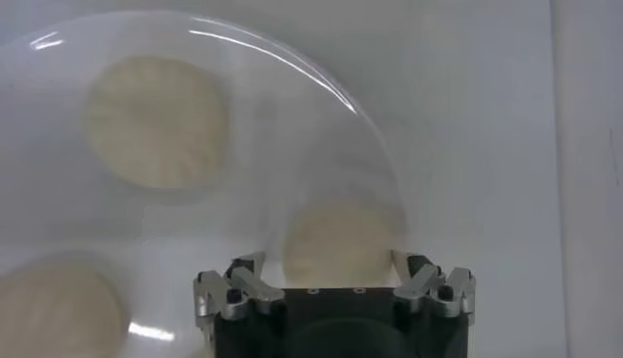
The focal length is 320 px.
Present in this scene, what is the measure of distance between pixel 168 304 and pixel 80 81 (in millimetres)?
154

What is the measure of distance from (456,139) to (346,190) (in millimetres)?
116

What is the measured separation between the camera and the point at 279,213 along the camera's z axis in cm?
24.6

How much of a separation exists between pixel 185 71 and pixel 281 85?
65mm

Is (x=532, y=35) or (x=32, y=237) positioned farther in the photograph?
(x=532, y=35)

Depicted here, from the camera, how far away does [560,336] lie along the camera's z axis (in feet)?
1.012

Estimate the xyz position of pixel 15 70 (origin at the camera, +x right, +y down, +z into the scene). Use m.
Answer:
(-0.181, -0.069, 0.192)

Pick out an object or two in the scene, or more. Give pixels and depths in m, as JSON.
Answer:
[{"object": "plate", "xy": [293, 57], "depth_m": 0.229}]

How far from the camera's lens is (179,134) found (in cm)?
21.3

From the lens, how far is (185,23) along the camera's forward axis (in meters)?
0.207

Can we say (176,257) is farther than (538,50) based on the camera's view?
No

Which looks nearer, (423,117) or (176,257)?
(176,257)

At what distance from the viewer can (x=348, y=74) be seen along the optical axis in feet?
0.839

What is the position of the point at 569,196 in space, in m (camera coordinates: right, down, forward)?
(0.249, 0.011, 0.308)

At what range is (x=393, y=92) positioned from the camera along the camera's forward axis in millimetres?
266

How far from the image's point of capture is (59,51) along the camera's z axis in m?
0.191

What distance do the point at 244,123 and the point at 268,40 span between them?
6.6cm

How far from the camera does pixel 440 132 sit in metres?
0.277
